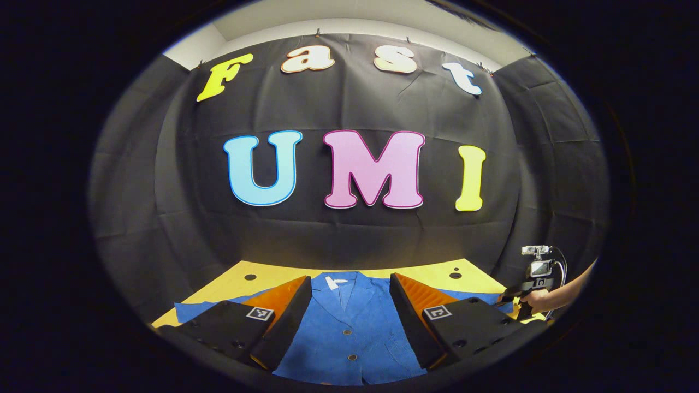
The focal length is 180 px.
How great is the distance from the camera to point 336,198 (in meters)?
0.596

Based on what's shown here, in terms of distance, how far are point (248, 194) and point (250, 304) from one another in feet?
1.994

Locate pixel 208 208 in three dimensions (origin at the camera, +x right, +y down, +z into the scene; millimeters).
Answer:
(-648, 37, 611)

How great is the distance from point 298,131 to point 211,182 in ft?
1.514

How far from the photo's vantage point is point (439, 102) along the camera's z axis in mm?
500

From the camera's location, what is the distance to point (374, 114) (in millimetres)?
526

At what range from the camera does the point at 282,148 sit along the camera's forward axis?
0.548 meters

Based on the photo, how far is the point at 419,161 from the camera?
564mm

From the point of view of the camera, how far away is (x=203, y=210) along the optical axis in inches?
24.13

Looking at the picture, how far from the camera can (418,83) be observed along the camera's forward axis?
1.560 ft

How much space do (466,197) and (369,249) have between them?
465mm

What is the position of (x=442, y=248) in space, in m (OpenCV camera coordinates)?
(0.407, 0.230, 0.661)

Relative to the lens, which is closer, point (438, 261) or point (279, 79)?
point (279, 79)

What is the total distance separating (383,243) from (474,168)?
0.509 m

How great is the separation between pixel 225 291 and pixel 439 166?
91.7cm

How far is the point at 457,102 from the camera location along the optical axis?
497 mm

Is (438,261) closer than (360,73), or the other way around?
(360,73)

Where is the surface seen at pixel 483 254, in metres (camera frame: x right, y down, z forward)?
(0.689, 0.307, 0.667)

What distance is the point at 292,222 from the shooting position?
623mm

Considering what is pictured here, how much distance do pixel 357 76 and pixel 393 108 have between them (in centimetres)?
19.6
